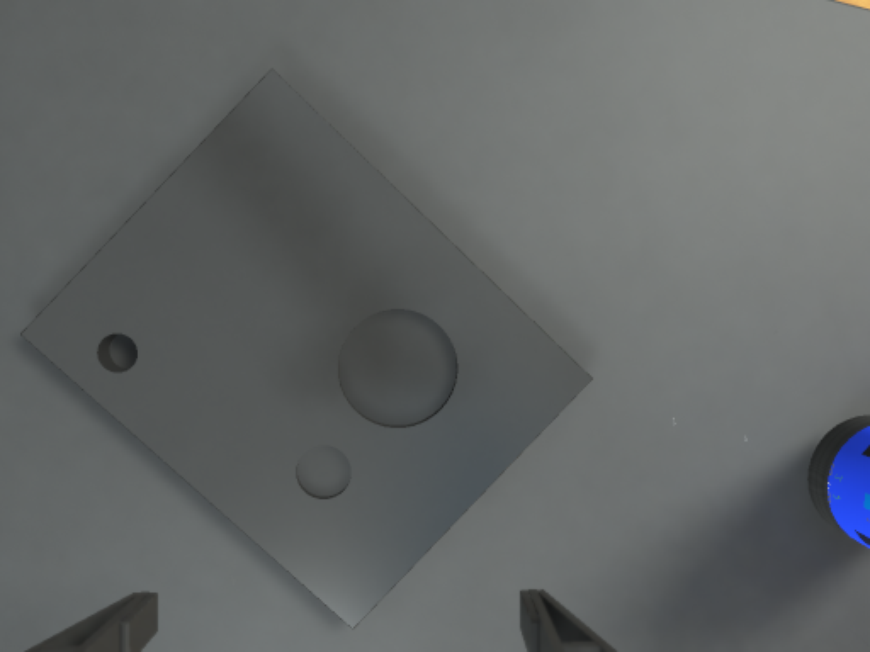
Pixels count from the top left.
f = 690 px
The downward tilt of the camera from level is 85 degrees.
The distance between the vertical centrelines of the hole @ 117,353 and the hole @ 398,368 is 11.7 centimeters.
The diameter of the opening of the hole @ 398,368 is 5.1 centimeters.
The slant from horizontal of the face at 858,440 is 90 degrees.
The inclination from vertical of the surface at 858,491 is 0 degrees.
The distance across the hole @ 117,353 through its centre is 1.6 centimeters.
